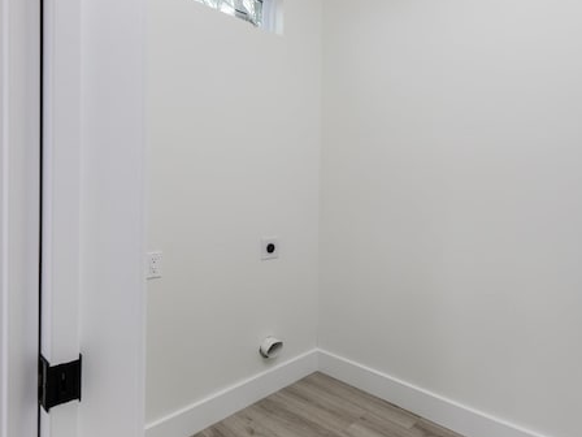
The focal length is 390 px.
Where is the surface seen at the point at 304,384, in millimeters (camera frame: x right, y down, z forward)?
(93, 1036, 2401)

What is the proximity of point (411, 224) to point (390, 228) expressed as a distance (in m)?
0.13

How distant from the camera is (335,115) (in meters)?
2.45

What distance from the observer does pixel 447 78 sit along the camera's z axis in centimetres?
193

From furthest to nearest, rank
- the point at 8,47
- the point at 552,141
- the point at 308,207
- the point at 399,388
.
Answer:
1. the point at 308,207
2. the point at 399,388
3. the point at 552,141
4. the point at 8,47

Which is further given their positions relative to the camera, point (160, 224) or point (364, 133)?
point (364, 133)

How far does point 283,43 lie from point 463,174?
126 cm

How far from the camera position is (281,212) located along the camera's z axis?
2.34 metres

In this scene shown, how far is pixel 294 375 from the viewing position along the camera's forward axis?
2.42m

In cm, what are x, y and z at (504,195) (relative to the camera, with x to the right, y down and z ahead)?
(101, -11, 174)

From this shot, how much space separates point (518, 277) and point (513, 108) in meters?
0.78

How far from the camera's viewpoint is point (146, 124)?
69 cm

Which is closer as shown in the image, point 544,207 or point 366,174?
point 544,207

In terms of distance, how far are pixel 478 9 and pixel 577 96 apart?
64 centimetres

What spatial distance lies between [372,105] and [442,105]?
1.42ft

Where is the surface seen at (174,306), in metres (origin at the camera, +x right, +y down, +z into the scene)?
(-0.54, 0.42, 1.89)

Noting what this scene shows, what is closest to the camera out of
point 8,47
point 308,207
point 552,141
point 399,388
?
point 8,47

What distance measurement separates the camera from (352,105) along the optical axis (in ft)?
7.71

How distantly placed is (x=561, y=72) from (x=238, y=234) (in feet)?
5.58

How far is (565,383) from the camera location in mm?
1571

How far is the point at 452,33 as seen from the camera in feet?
6.24

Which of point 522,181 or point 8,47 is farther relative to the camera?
point 522,181

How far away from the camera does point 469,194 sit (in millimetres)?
1860
